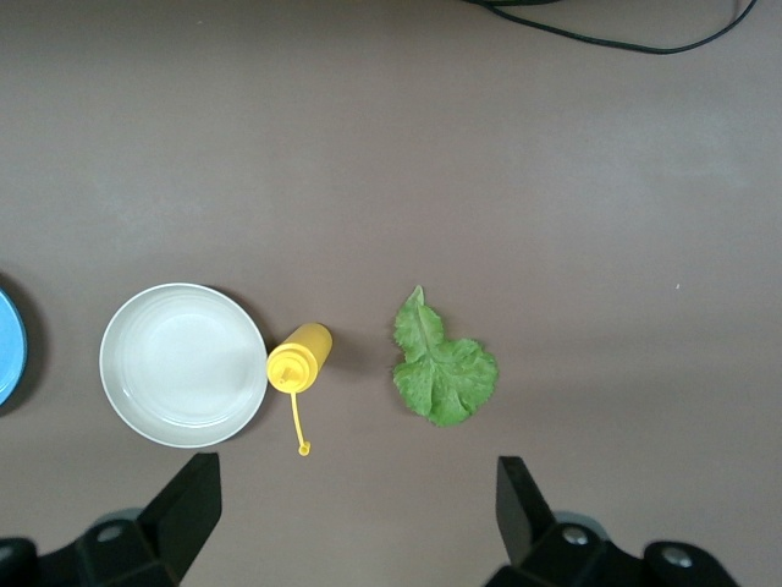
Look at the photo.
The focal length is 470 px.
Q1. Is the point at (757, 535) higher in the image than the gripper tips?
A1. No.

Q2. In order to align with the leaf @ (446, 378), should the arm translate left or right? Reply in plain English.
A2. Relative to my fingers, the leaf @ (446, 378) is on my right.

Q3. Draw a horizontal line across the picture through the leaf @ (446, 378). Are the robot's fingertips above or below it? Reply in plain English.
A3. The robot's fingertips appear below the leaf @ (446, 378) in the picture.

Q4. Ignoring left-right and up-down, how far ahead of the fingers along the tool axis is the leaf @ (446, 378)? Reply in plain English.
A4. The fingertips would draw even with the leaf @ (446, 378) after a forward move of 398 millimeters.

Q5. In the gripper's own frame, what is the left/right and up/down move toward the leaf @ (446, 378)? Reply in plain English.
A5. The alignment correction needed for the leaf @ (446, 378) in the gripper's frame is 78 millimeters to the right and 87 millimeters down.

